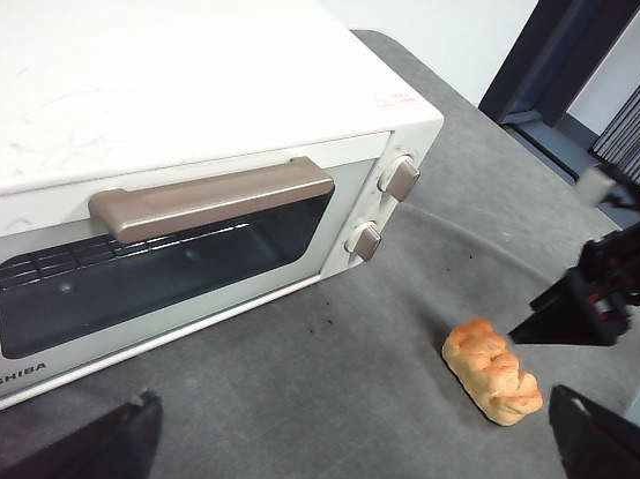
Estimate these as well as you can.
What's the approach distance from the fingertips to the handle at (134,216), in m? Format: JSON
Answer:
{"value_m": 0.130}
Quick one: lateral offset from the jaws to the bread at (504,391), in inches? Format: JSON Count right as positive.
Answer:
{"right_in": 5.2}
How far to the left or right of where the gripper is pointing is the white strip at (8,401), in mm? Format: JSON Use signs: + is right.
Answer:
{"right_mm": -212}
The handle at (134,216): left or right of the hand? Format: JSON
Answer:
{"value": "left"}
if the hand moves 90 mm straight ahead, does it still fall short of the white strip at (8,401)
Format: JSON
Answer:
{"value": true}
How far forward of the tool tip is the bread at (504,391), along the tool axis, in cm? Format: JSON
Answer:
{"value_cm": 30.3}
